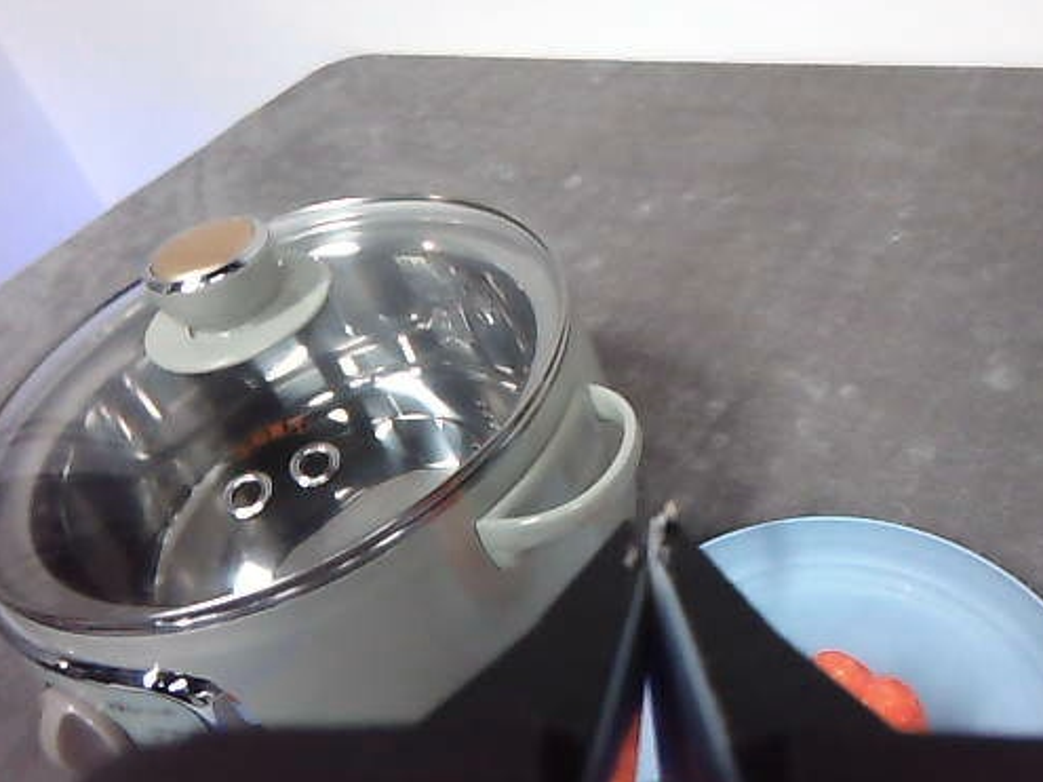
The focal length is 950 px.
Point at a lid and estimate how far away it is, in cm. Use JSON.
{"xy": [249, 422], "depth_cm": 44.0}
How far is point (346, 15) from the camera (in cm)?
101.7
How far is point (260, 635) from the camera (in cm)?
29.5
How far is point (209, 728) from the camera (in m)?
0.306
